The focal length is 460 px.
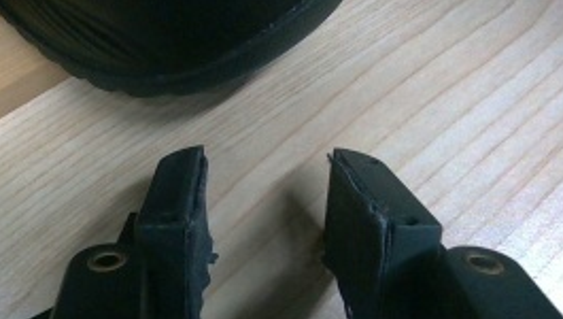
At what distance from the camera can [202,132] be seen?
0.391 feet

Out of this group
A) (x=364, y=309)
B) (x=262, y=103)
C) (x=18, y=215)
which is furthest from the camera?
(x=262, y=103)

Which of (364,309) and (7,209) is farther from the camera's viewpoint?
(7,209)

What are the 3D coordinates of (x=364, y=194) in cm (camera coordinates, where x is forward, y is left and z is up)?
(7.8, -1.3, -0.6)

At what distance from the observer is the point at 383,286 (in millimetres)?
73

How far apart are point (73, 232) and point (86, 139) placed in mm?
25

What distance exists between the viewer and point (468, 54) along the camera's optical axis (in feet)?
0.459

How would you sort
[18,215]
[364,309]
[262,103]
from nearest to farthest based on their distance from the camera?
[364,309] < [18,215] < [262,103]

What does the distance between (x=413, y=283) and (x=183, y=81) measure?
0.058m

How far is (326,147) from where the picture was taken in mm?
122

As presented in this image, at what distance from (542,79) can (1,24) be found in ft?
0.488

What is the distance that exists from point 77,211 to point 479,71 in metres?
0.115

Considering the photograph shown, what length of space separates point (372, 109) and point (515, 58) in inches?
1.83

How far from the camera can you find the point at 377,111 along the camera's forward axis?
0.420 ft

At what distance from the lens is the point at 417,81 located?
0.438ft

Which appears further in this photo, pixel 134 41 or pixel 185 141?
pixel 185 141

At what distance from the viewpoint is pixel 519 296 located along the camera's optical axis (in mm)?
65

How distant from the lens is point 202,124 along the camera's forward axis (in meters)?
0.120

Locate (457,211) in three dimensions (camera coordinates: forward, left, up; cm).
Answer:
(11.9, -4.3, -1.3)

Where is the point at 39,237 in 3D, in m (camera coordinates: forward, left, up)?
(0.103, 0.057, -0.018)

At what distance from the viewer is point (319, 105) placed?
5.00 inches

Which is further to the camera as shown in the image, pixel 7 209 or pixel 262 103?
pixel 262 103

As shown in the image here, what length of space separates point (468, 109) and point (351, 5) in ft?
0.148
